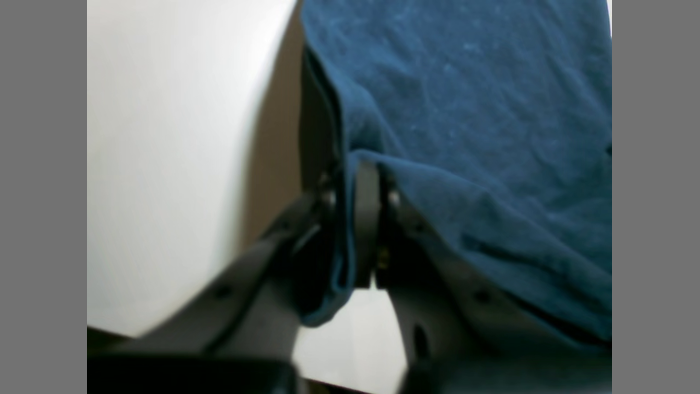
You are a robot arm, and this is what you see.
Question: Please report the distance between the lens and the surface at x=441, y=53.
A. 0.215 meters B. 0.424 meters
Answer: A

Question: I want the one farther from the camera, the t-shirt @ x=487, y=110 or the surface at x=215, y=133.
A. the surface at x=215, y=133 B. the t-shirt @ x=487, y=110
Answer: B

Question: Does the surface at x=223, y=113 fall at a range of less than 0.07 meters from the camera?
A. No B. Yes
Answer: A

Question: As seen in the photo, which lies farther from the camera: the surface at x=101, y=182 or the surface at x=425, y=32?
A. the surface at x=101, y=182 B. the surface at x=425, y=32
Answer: B

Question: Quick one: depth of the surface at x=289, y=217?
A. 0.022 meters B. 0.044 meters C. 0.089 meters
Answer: C

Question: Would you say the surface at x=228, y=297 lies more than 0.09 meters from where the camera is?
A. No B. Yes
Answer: A

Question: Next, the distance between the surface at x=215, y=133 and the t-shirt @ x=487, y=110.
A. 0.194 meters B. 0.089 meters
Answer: A

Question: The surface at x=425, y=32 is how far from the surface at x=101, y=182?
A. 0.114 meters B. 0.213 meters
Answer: B

